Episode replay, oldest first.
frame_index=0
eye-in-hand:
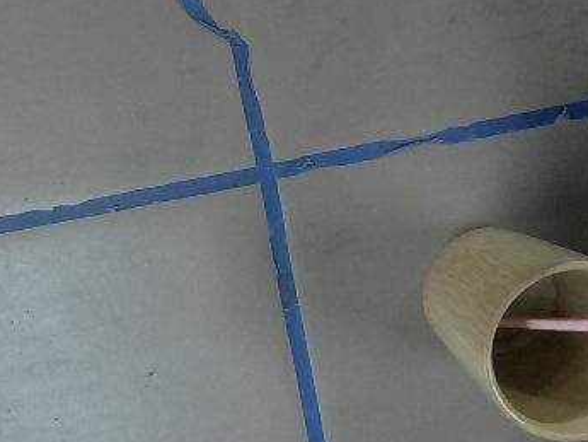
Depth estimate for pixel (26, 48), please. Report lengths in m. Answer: 0.458
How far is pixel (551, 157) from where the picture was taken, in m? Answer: 0.484
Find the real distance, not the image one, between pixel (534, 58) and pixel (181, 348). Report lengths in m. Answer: 0.274
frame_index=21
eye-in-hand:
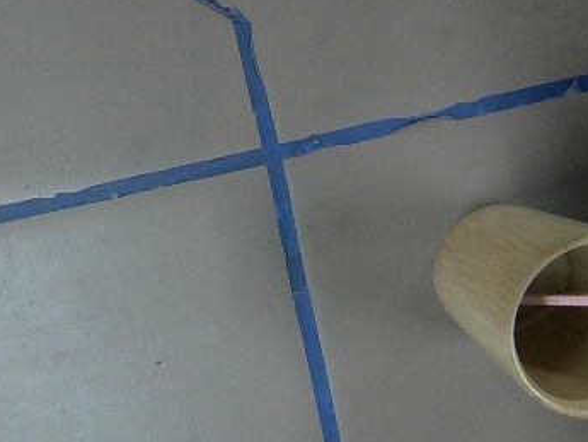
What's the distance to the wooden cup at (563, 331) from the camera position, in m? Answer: 0.451
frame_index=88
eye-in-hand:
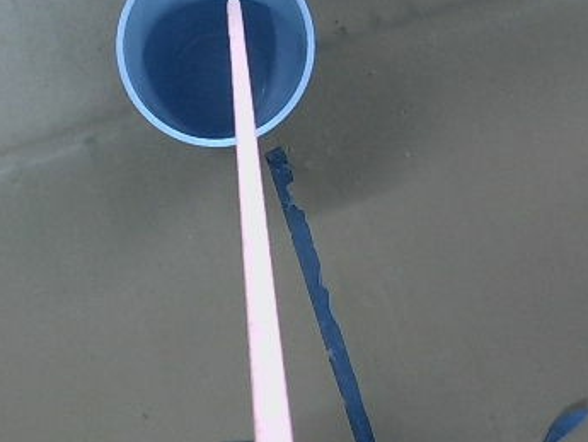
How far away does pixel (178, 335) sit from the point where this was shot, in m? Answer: 0.420
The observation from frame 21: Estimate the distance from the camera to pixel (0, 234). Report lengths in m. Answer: 0.460
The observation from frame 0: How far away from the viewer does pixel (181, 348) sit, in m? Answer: 0.486
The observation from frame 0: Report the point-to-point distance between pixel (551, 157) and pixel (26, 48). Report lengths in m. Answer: 0.320
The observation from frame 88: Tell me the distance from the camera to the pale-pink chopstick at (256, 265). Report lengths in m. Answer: 0.173
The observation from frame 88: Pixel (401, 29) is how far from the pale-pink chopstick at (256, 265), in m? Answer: 0.275
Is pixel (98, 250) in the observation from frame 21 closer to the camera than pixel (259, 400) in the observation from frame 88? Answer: No.
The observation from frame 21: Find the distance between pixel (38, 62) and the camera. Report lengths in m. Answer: 0.447
